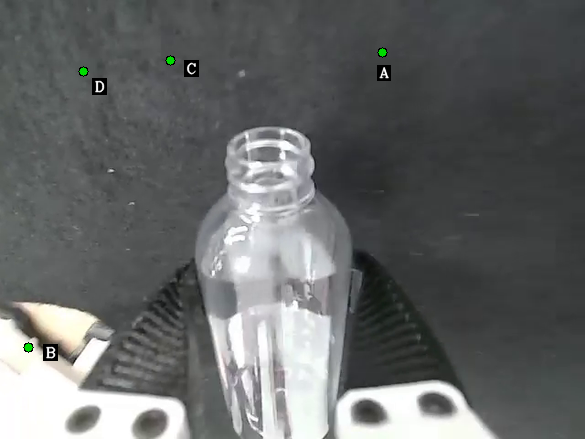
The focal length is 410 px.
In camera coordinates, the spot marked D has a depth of 13 cm.
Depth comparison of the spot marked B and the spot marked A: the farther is the spot marked B.
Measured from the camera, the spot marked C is 12 cm away.
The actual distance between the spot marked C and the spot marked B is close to 18 cm.
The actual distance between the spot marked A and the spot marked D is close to 9 cm.
